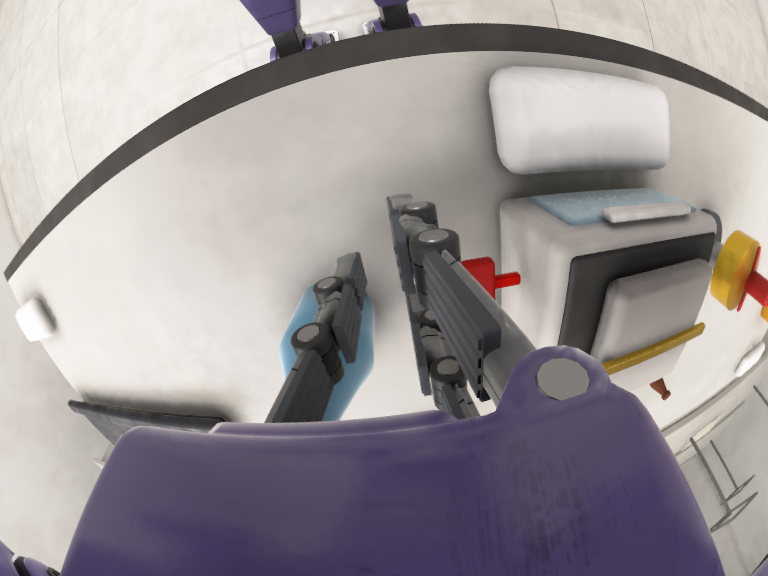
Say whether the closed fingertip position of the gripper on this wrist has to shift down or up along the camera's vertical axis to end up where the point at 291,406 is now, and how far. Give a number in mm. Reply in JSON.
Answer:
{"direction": "down", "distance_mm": 37}

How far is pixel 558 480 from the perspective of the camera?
2.0cm

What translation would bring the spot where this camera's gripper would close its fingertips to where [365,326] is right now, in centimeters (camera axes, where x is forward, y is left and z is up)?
(6.9, 1.2, -3.2)

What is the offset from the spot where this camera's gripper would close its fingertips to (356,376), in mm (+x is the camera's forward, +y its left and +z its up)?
(42, 17, -62)

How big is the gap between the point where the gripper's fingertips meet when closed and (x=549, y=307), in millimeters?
101

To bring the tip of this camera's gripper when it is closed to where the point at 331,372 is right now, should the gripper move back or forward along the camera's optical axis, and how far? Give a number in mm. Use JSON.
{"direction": "back", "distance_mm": 44}

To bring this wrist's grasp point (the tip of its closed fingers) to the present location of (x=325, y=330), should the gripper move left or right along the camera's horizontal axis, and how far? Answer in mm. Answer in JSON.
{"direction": "left", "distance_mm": 19}

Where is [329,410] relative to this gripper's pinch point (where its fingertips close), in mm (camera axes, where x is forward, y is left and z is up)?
(13, 31, -76)

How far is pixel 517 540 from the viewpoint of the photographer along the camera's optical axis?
1.7 cm

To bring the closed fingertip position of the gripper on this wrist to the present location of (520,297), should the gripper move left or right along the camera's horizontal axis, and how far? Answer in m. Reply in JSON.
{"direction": "right", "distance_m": 0.101}

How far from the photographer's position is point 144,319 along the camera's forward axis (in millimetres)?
276

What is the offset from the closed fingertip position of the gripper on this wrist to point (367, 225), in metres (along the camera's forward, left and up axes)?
(0.078, 0.011, 0.045)

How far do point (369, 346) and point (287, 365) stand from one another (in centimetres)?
5.9

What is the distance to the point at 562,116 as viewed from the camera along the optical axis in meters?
0.147

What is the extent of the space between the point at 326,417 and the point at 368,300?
0.116m

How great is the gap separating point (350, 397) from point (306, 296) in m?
0.094

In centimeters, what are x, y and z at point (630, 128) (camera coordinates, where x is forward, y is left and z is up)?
(14.3, -18.7, 12.1)

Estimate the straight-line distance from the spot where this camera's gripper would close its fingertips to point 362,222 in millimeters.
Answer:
92

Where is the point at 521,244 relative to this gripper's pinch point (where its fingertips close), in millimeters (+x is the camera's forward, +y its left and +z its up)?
(32, -93, 25)

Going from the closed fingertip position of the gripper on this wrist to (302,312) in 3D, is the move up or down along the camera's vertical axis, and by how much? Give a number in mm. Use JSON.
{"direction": "down", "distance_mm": 22}
